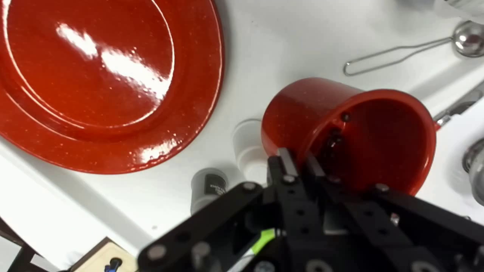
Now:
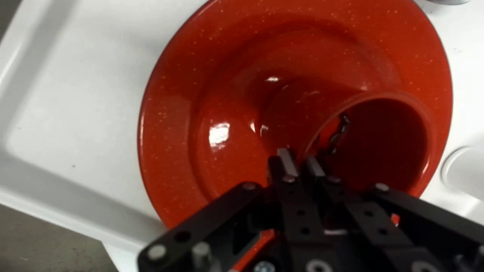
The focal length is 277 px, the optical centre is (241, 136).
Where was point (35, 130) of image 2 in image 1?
out of view
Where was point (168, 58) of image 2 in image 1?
out of view
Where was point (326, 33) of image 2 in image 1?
out of view
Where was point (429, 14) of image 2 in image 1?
out of view
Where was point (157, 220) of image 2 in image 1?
out of view
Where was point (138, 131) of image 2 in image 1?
out of view
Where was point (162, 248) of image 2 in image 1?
on the gripper
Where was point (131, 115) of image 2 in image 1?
out of view
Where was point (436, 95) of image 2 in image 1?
[211, 51]
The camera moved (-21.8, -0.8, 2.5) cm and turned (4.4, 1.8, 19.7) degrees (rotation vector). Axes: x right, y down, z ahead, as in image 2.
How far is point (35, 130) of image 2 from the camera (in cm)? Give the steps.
Same point in image 1: out of view, so can't triangulate
Depth by eye ≈ 21.0 cm
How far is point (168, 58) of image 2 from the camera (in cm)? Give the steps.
Same point in image 1: out of view, so can't triangulate
Depth by eye ≈ 18.6 cm
